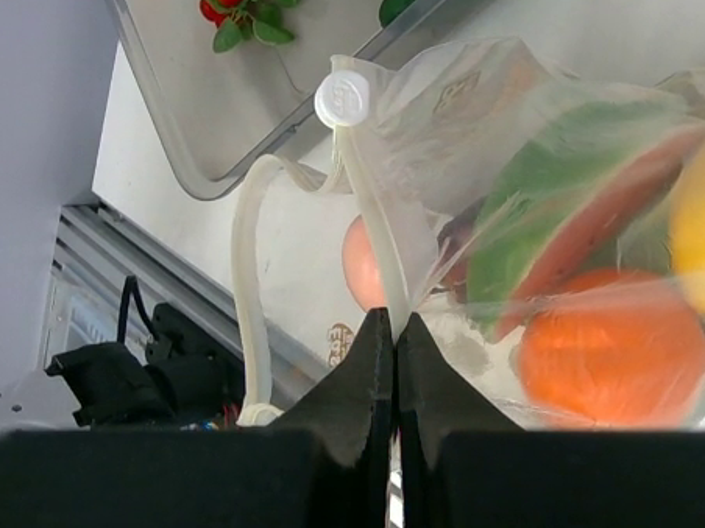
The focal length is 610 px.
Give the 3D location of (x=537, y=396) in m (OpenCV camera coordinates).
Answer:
(0.085, 0.061, 0.276)

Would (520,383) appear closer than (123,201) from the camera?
Yes

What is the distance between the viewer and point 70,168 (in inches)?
28.52

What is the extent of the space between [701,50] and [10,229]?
69.8 centimetres

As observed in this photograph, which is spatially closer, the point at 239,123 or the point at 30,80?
the point at 239,123

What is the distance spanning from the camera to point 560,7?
356 millimetres

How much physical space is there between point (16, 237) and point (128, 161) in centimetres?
17.7

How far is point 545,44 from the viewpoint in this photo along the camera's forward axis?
36.4 centimetres

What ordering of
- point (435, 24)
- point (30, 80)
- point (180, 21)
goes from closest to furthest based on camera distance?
1. point (435, 24)
2. point (180, 21)
3. point (30, 80)

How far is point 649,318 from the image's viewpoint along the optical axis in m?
0.250

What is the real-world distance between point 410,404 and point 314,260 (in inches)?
16.36

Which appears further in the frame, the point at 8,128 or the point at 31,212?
the point at 31,212

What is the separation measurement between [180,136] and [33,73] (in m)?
0.291

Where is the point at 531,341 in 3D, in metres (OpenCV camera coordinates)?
(0.081, 0.035, 0.271)

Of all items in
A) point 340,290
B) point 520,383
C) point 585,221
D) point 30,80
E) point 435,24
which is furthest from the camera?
point 30,80

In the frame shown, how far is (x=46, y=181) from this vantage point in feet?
2.331

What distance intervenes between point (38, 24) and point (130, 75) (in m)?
0.098

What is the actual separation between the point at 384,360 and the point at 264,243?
0.435m

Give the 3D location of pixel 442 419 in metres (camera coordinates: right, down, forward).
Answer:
(0.012, 0.021, 0.083)

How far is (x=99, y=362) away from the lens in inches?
19.30

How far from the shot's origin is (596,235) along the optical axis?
265 mm

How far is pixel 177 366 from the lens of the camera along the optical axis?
549 mm

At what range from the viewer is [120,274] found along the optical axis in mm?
677
